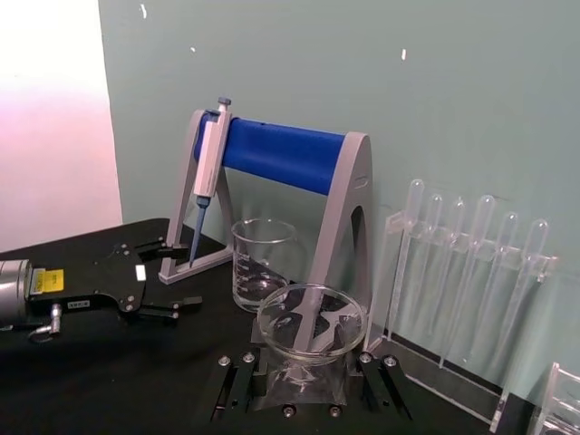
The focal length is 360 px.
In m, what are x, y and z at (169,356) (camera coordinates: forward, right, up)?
(0.427, -0.141, -0.167)

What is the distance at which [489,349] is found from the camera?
415 millimetres

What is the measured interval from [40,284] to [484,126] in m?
0.458

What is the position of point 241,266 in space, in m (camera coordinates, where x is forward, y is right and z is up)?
(0.506, -0.065, -0.070)

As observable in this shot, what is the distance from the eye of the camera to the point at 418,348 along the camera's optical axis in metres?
0.473

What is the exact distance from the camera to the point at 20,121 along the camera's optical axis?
32.68 inches

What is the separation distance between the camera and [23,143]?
84.5 cm

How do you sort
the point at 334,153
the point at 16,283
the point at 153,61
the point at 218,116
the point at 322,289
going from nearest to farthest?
the point at 322,289 → the point at 16,283 → the point at 334,153 → the point at 218,116 → the point at 153,61

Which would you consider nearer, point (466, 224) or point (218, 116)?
point (466, 224)

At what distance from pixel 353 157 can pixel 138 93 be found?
68.1 centimetres

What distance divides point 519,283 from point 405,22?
1.032ft

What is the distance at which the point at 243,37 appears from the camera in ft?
1.898

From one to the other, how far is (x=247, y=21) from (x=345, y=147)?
0.326 metres

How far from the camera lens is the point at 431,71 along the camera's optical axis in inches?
15.49

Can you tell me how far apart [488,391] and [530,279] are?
137 millimetres

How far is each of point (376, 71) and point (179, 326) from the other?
41.8 cm

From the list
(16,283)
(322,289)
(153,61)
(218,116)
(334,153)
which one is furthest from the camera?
(153,61)

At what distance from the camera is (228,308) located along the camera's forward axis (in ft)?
1.736

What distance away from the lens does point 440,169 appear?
1.349ft

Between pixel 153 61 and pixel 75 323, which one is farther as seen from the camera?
pixel 153 61

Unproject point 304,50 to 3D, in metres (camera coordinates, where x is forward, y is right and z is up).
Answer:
(0.503, 0.024, 0.237)

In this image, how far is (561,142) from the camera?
33.0 centimetres

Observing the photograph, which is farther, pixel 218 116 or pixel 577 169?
pixel 218 116
